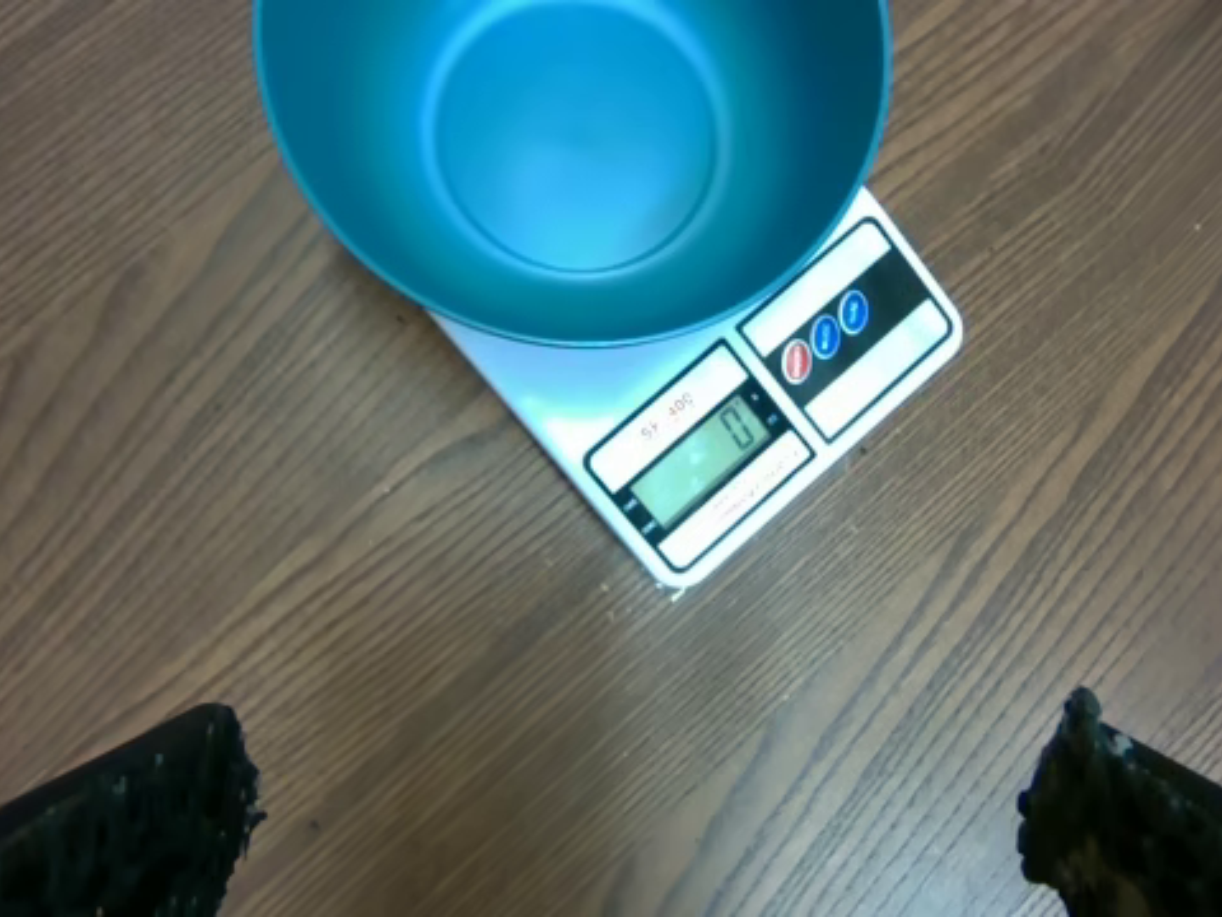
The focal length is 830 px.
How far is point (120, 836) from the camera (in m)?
0.074
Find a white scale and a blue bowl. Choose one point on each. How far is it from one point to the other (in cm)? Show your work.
White scale: at (696, 424), depth ~ 29.6 cm
Blue bowl: at (584, 164), depth ~ 27.7 cm
Gap in the image plane ~ 9.4 cm
Depth gap = 29.6 - 27.7 = 1.9 cm
Distance = sqrt(gap in the image plane**2 + depth gap**2) = sqrt(9.4**2 + 1.9**2) = 9.6 cm
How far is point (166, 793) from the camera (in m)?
0.080
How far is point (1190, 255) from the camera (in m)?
0.342
